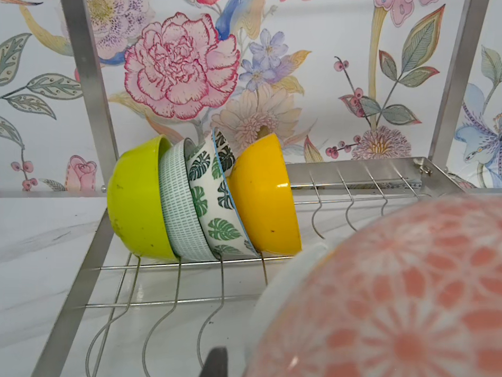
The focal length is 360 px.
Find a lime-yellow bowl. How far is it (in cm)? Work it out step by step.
Pixel: (133, 187)
Edge pixels: (137, 147), (143, 255)
Size in pixels = sqrt((143 - 137)^2 + (255 - 147)^2) = 108 px
Actual size ≈ 8.7 cm
Distance from the camera = focal length * actual size / size in pixels = 360 * 8.7 / 108 = 29.0 cm
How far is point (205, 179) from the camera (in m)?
0.293
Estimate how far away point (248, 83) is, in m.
0.492
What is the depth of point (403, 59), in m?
0.482
